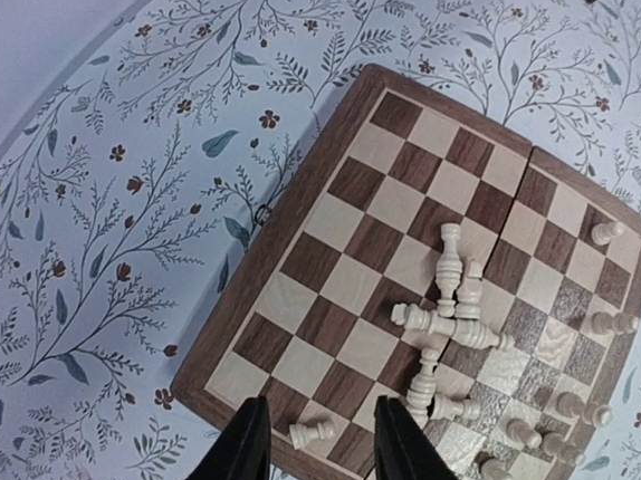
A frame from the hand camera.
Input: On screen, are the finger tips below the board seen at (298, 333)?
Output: yes
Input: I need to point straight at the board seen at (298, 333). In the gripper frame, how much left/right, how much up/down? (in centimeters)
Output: 1.6 cm left; 7.7 cm down
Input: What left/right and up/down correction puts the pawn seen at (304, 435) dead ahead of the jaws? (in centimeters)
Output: 1.1 cm left; 11.8 cm down
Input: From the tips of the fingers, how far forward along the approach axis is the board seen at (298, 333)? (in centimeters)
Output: 11.8 cm
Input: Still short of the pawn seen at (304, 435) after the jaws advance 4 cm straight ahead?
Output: yes
